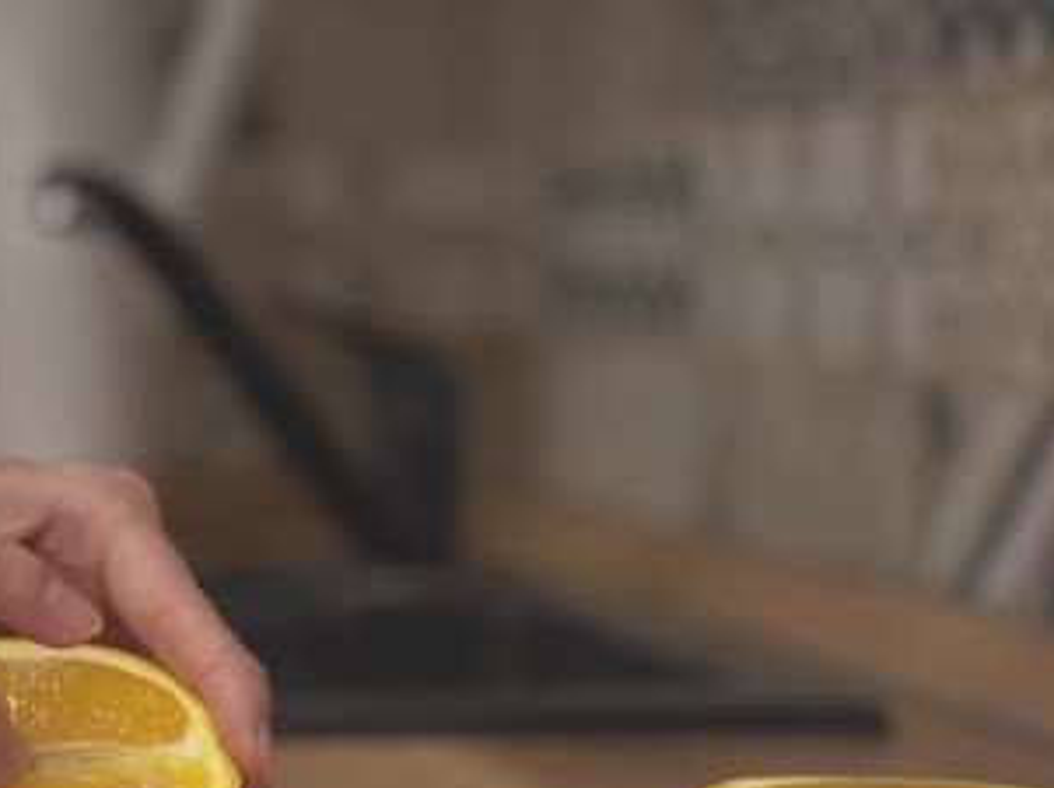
depth of the black faucet at x=390, y=362 (metres) ... 1.61
